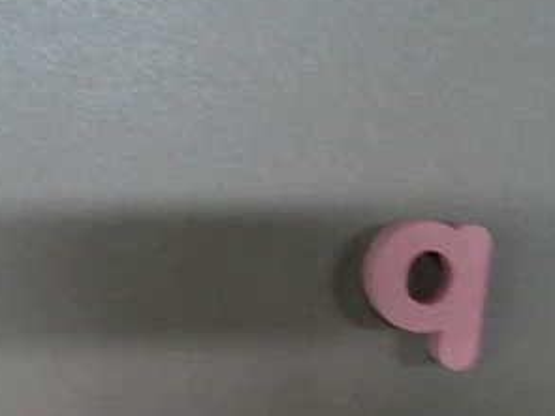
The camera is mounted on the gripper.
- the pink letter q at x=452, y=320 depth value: 15.8cm
